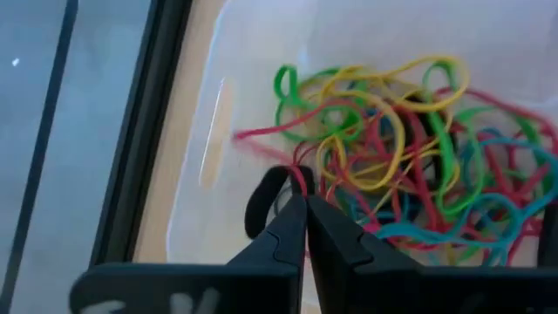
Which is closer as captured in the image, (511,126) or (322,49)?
(511,126)

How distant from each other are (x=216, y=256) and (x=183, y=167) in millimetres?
72

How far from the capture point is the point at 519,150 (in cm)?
15.8

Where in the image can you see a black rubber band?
[261, 196]

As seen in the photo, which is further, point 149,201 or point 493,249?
point 149,201

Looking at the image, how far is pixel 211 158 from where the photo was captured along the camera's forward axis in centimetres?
21.3

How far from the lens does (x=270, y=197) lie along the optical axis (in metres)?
0.19

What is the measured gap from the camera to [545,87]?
162mm

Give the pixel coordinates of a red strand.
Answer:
[300, 178]

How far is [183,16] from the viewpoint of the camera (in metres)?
0.22

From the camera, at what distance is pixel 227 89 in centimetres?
21.3

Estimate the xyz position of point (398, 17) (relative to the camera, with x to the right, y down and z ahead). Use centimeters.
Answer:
(7.7, -9.5, 18.6)

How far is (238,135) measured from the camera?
20.8 cm

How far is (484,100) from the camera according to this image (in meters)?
0.17

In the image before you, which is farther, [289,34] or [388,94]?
[289,34]

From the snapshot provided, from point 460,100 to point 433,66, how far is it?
2.7 cm

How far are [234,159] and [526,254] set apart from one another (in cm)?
18.6

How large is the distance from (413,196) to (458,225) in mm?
25

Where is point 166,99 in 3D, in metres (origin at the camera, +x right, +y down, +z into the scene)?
(-0.091, -0.047, 0.221)
